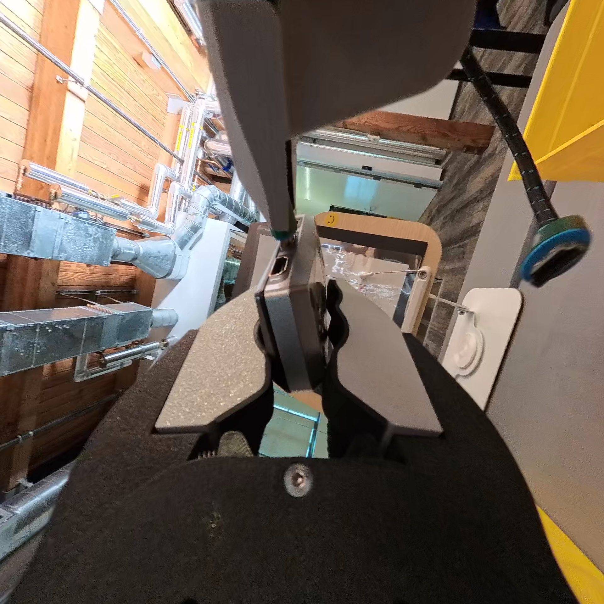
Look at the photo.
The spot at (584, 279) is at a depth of 26.8 centimetres.
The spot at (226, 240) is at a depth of 295.5 centimetres.
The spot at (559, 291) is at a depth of 29.5 centimetres.
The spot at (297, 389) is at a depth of 8.4 centimetres.
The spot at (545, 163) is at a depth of 22.9 centimetres.
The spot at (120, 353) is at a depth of 231.9 centimetres.
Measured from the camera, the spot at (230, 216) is 348.7 centimetres away.
